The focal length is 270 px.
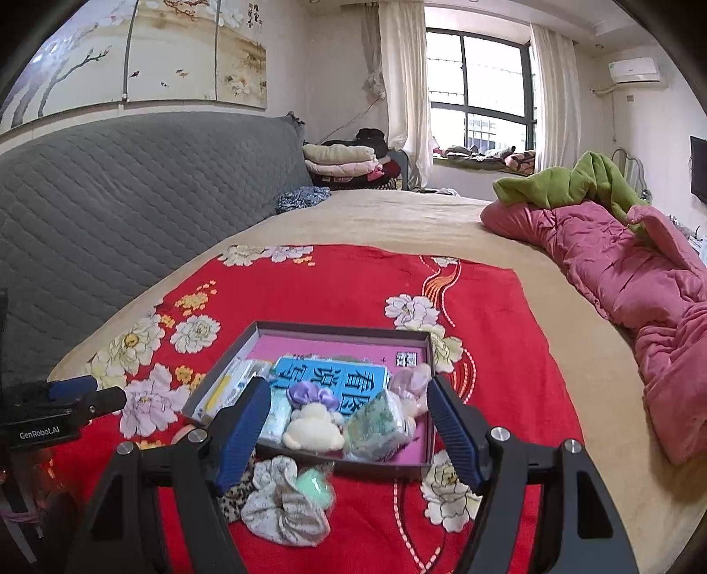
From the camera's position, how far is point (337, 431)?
26.6 centimetres

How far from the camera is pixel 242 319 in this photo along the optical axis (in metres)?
0.501

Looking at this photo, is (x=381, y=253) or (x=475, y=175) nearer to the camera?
(x=381, y=253)

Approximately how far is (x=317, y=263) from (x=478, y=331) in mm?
417

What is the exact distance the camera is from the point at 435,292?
537 millimetres

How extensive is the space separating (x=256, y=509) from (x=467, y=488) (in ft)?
0.666

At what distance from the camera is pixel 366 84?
6.704ft

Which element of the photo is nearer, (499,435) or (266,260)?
(499,435)

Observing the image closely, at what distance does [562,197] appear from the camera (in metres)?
0.686

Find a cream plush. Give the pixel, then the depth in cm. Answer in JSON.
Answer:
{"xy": [315, 428], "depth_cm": 25.8}

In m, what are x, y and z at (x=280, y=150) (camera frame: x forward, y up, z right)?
(1.371, 0.937, -0.415)

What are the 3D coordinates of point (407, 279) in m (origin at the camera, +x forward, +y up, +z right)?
(0.592, 0.066, 0.126)

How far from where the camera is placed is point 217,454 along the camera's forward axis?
0.067m

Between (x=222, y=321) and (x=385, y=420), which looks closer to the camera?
(x=385, y=420)

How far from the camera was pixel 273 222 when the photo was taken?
109.6 cm

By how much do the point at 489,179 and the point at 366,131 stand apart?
53.24 inches

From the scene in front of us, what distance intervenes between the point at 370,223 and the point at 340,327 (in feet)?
2.239

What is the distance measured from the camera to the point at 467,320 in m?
0.460
